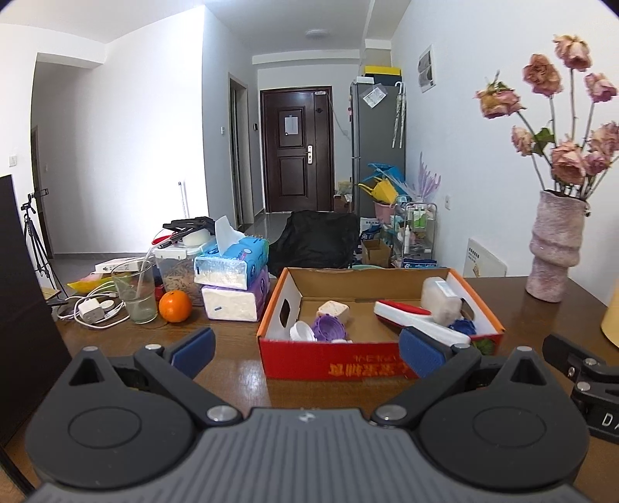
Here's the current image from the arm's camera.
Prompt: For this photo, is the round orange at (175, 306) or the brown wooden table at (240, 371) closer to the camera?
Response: It's the brown wooden table.

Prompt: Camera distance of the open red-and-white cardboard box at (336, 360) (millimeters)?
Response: Approximately 337 millimeters.

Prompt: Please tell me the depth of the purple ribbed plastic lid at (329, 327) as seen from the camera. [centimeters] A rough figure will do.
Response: That's 44 centimeters.

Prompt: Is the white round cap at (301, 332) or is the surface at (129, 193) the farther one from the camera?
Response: That's the surface at (129, 193).

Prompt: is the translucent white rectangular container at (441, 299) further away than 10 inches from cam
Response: Yes.

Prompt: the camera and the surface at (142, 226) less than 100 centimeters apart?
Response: No.

